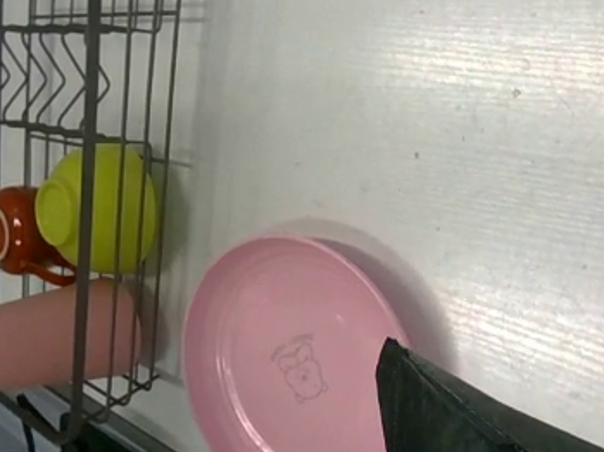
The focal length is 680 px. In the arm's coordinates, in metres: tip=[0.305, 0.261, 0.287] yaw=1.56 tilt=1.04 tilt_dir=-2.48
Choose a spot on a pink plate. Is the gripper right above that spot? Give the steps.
Pink plate: pixel (289, 326)
Spot straight below the gripper: (601, 262)
Gap right in the picture ≈ -0.193 m
Gap up in the picture ≈ -0.062 m
Picture right, in the arm's axes = (cos(yaw), sin(yaw)) = (cos(1.56), sin(1.56)) = (0.011, 1.000)
Picture up, in the arm's axes = (-sin(yaw), cos(yaw)) = (-1.000, 0.011)
Move = gap right × picture right + gap up × picture up = -0.193 × (0.011, 1.000) + (-0.062) × (-1.000, 0.011) = (0.060, -0.194) m
Target = tip + move = (0.305, 0.261) + (0.060, -0.194) = (0.365, 0.067) m
Distance to move = √(0.060² + (-0.194)²) = 0.203 m
Lined up (within 0.02 m)? 0.203 ≥ 0.02, so no
